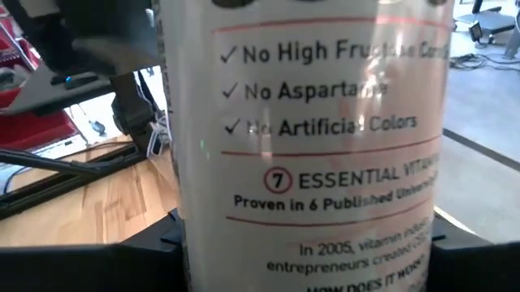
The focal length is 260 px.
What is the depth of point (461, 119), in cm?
186.5
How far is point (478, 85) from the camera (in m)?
2.151
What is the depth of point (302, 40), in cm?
4.0
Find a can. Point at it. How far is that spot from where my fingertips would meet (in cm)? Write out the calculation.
Where the fingertips would meet: pixel (290, 190), depth ≈ 10.9 cm
Can: pixel (305, 79), depth ≈ 4.2 cm
Ahead = object depth - fingertip depth = 4.2 - 10.9 = -6.7 cm
Right of the fingertips ≈ -0.4 cm
Down from the fingertips ≈ -2.9 cm
Distance = sqrt(ahead^2 + right^2 + down^2) = sqrt((-6.7)^2 + (-0.4)^2 + (-2.9)^2) = 7.3 cm
